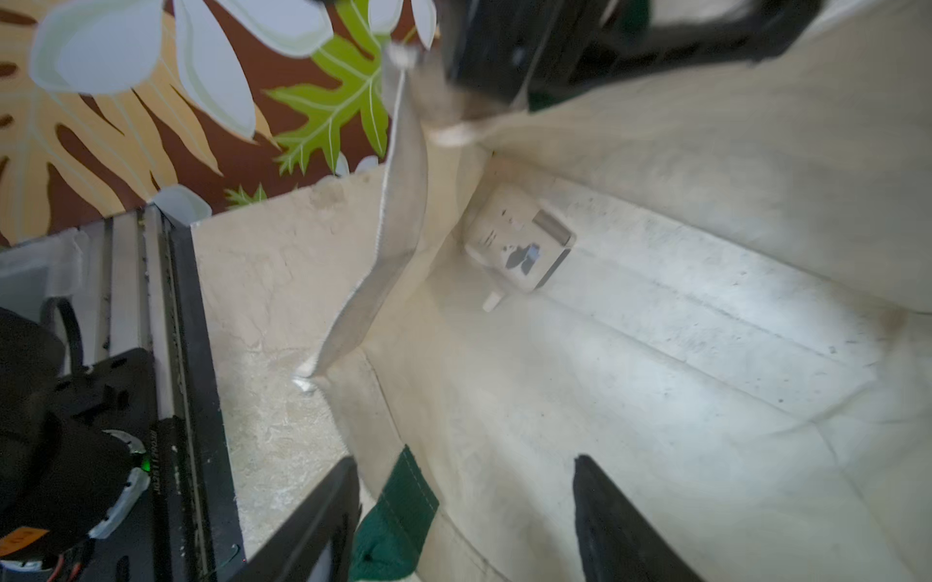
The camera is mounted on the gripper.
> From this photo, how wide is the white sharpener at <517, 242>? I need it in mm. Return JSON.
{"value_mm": 81}
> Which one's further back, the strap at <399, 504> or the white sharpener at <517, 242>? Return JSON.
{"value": "white sharpener"}
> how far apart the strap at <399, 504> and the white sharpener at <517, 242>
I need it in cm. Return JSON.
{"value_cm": 19.7}
